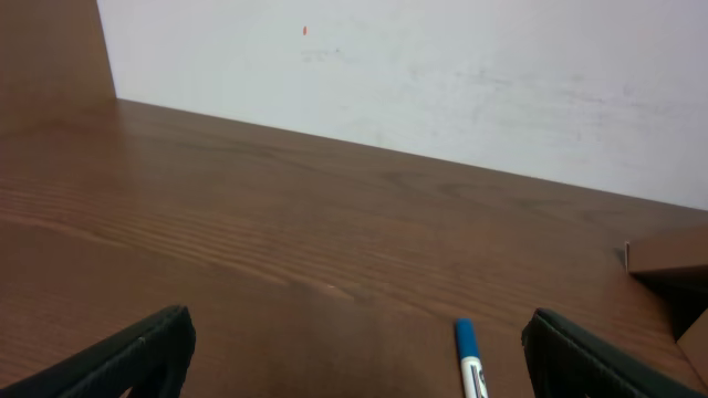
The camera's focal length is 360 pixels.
**To get the tool pointing straight at the blue marker, which way do I go and by how much (millimetres)?**
right 86 mm, then down 154 mm

**What distance is the blue marker from the camera at (millimetres)?**
approx. 274 mm

